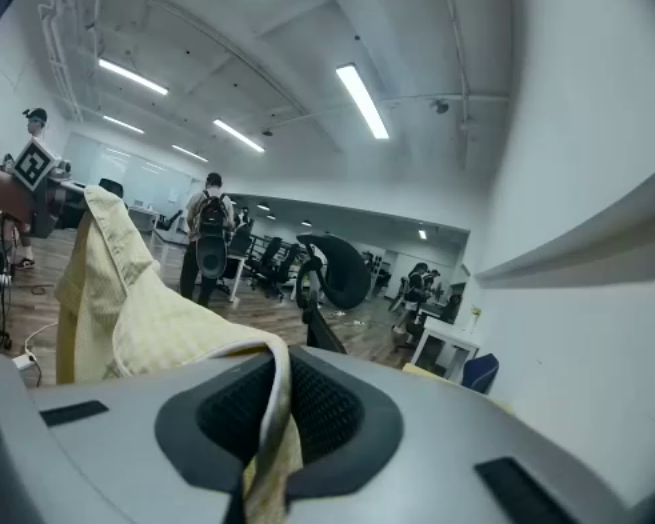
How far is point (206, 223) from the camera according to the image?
1.807 meters

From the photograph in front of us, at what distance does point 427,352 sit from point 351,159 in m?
4.087

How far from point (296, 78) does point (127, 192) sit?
5.658m

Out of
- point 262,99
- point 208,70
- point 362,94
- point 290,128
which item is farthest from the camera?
point 290,128

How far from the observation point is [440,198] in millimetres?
3161

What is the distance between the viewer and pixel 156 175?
430.4cm

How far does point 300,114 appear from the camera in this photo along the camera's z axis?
10.365ft

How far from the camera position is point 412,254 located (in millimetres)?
5295

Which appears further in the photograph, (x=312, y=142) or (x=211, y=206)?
(x=312, y=142)

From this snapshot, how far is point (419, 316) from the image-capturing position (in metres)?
3.776

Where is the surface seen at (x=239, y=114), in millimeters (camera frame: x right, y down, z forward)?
(-1919, -3422, 3624)

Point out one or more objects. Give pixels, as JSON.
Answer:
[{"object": "chair", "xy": [331, 271]}, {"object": "fabric", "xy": [263, 455]}]

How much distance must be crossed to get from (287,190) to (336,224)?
6.424 ft

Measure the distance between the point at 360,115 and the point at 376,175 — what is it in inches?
48.39

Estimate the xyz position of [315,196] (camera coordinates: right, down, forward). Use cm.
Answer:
(-25.0, -149.1, 444.3)

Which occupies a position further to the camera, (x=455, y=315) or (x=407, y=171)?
(x=407, y=171)

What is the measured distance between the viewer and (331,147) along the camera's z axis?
13.427ft

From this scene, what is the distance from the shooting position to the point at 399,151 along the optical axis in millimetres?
3435
